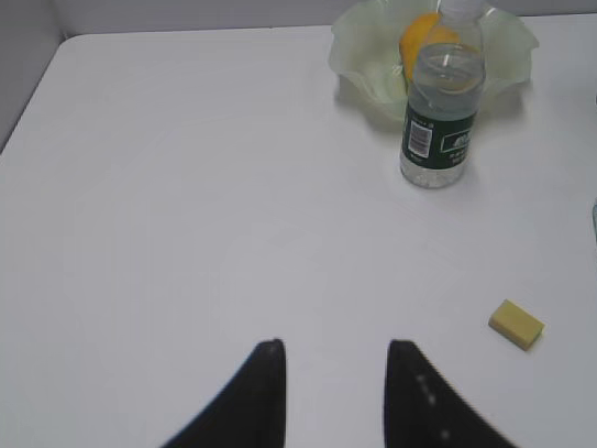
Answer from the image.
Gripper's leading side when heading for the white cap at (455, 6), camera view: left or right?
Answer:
Right.
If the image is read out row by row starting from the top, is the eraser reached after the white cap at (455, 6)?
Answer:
Yes.
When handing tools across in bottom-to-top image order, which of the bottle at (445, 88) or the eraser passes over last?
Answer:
The bottle.
